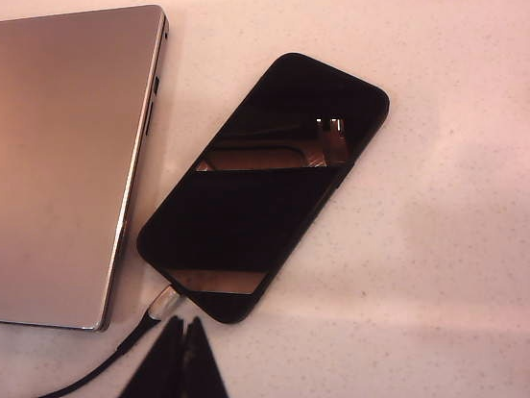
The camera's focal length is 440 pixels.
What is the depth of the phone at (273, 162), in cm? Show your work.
Actual size ≈ 16.4 cm
Endpoints: (180, 292), (340, 71)
Apparent size = √((340 - 180)² + (292 - 71)²) = 273 px
Distance from the camera = focal length × actual size / apparent size = 440 × 16.4 / 273 = 26.4 cm
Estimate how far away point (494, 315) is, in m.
0.210
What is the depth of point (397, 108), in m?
0.268
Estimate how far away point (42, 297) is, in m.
0.243
